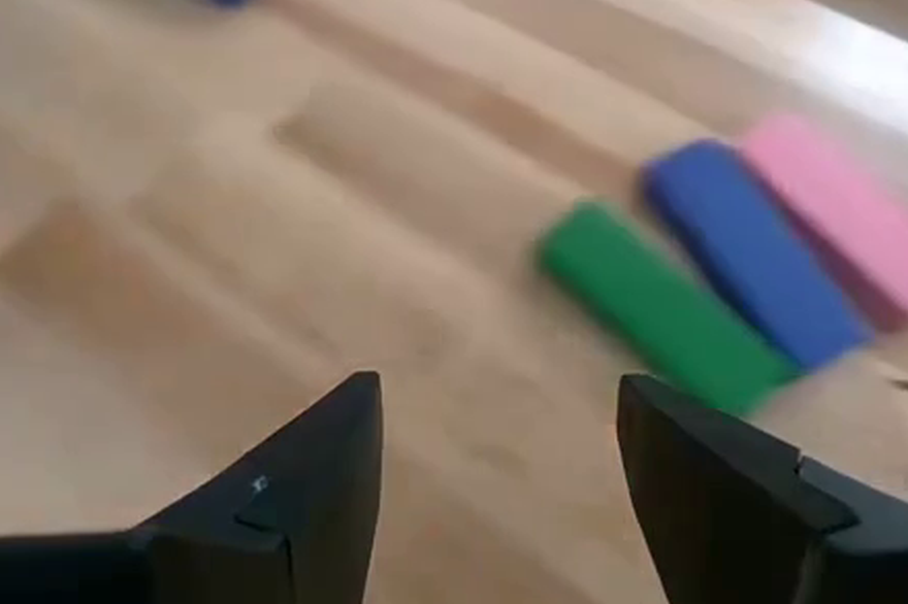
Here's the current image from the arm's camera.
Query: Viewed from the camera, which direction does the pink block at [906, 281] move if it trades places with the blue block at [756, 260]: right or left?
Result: left
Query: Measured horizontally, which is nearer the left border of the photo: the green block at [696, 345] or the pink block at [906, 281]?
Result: the green block
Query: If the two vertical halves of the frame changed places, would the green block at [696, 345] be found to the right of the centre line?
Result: no
